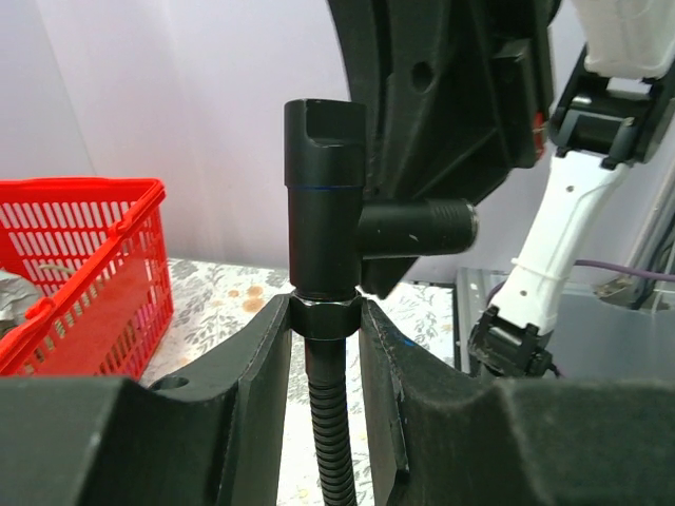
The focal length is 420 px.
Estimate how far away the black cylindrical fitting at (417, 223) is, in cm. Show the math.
Physical size ≈ 1.8 cm
Edge pixels: (417, 201), (418, 255)
Size in the image = √((418 - 417)² + (255 - 201)²) = 54 px
Depth = focal length × physical size / size in the image = 420 × 1.8 / 54 = 14.0 cm
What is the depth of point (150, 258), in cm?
60.6
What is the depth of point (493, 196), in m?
0.71
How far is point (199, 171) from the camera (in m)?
0.80
